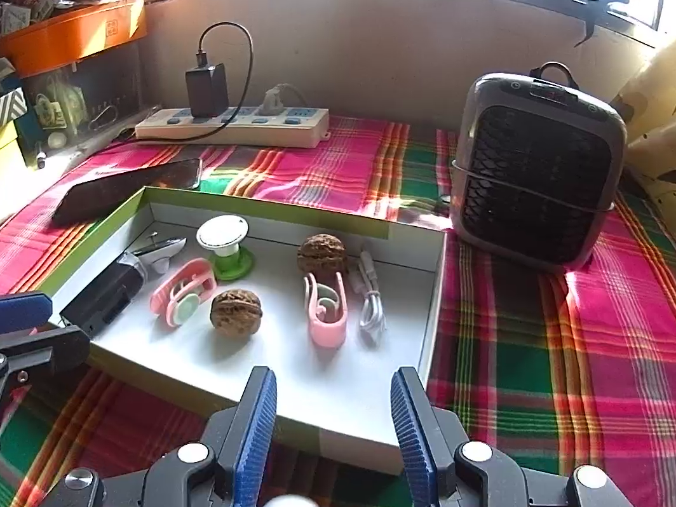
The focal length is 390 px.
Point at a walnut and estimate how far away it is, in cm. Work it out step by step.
Position in the image: (236, 313)
Edge pixels: (210, 313), (262, 313)
Span in pixels = 262 - 210 = 52 px
Physical span ≈ 3.0 cm
Depth = focal length · physical span / span in pixels = 390 · 3.0 / 52 = 22.5 cm
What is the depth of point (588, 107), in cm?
19.0
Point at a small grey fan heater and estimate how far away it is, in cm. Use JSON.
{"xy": [539, 150], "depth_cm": 21.6}
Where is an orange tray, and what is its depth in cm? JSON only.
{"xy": [45, 46], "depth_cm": 38.2}
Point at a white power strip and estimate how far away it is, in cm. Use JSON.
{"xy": [295, 127], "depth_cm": 41.7}
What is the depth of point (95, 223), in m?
0.33
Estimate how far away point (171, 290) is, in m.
0.24
